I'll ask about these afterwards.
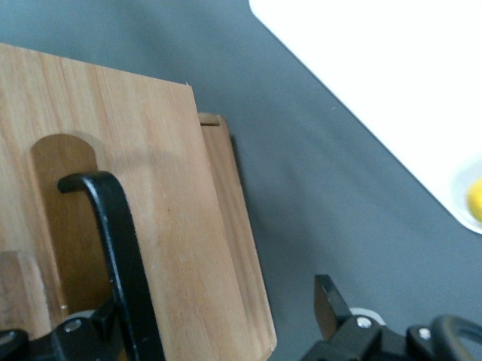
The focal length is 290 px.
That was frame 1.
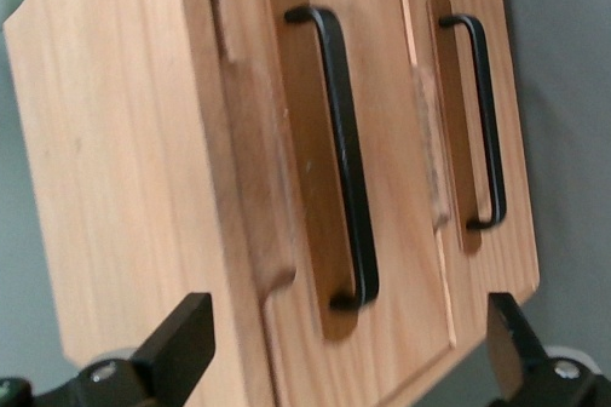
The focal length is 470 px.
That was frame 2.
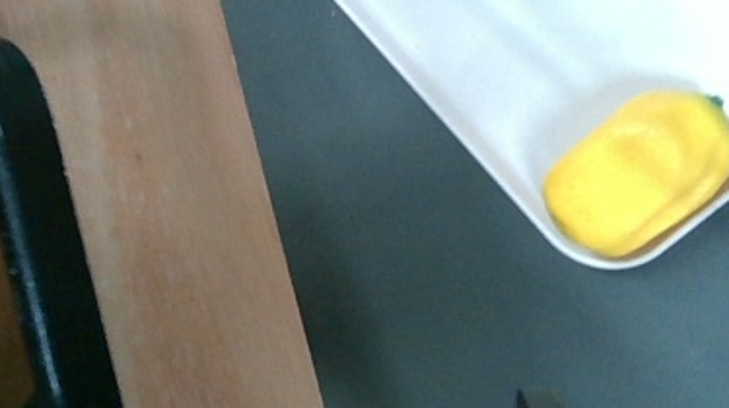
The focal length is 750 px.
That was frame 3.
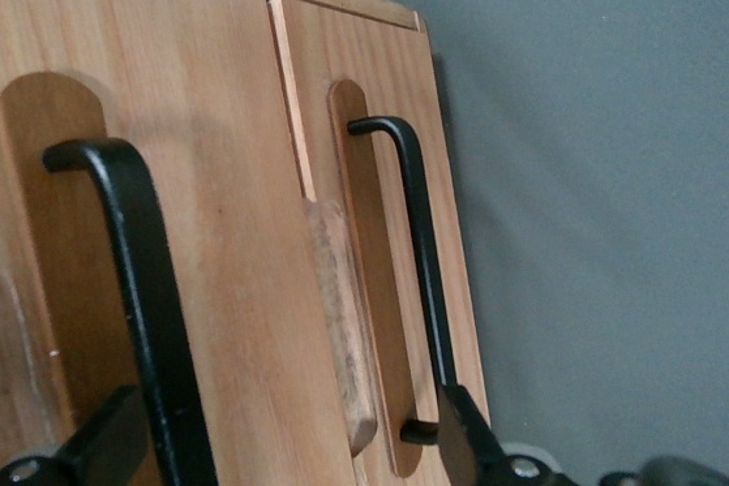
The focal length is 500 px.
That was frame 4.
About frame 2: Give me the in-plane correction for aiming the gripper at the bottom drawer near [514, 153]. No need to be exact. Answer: Right: 14 centimetres, up: 1 centimetre
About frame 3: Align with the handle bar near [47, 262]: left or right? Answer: Left
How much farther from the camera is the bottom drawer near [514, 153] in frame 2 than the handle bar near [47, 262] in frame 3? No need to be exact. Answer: 30 centimetres
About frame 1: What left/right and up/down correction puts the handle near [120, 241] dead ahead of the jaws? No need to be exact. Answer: Left: 4 centimetres, up: 3 centimetres
